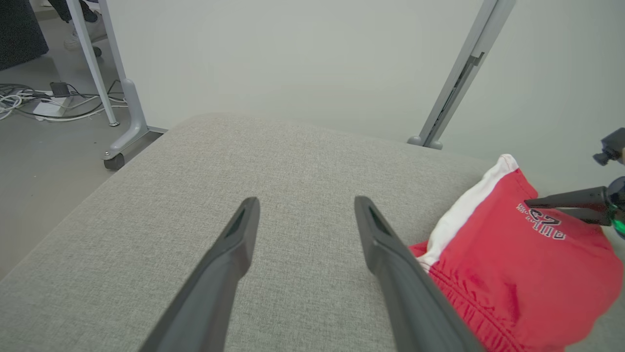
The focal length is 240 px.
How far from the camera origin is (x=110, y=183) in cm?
28.1

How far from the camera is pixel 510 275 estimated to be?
0.220 meters

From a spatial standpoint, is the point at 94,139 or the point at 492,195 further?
the point at 94,139

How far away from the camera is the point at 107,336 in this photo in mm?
158

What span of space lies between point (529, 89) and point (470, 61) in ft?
0.621

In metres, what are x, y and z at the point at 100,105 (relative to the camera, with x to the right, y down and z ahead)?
(-1.044, -0.401, 1.131)

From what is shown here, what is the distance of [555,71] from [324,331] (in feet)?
2.844

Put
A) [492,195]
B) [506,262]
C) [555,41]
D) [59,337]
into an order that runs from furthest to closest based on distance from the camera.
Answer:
[555,41], [492,195], [506,262], [59,337]

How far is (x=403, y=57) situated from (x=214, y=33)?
19.92 inches

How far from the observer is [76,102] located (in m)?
1.121

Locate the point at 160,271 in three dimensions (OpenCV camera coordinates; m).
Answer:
(-0.127, 0.070, 0.196)

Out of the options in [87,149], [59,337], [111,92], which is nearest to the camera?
[59,337]

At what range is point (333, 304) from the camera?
191mm

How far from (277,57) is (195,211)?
0.554 meters

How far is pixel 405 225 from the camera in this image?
264 millimetres

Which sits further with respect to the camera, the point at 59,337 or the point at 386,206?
the point at 386,206

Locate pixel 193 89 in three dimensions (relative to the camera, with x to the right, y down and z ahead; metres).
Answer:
(-0.369, -0.301, 0.732)

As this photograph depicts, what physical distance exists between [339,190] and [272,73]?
52.5cm

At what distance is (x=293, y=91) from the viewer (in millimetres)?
700

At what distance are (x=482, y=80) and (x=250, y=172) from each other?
27.10 inches

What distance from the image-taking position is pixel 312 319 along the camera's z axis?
18.2cm

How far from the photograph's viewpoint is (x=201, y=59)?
2.203 ft

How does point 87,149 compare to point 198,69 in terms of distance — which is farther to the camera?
point 87,149
